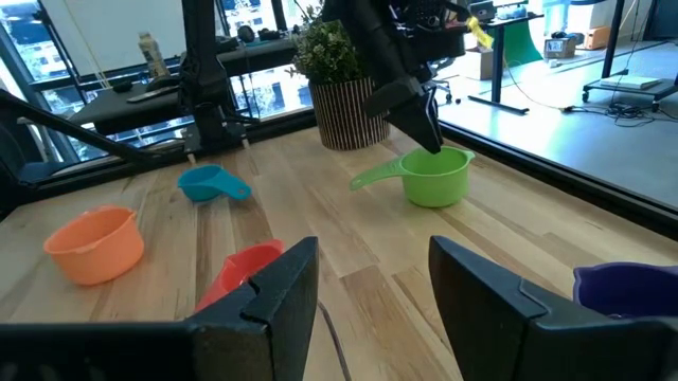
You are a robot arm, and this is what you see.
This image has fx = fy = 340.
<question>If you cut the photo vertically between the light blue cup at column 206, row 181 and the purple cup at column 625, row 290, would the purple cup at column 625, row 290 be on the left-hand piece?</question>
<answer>no</answer>
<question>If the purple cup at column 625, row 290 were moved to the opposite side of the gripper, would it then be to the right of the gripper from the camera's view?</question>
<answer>no</answer>
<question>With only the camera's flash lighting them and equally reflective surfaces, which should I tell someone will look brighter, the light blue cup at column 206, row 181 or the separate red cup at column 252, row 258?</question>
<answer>the separate red cup</answer>
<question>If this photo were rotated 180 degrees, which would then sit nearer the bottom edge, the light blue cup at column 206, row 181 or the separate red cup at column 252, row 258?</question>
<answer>the light blue cup</answer>
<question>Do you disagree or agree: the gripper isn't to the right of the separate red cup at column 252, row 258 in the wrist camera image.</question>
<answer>disagree</answer>
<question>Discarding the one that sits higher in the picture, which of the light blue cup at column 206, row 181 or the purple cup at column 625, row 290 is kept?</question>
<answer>the purple cup</answer>
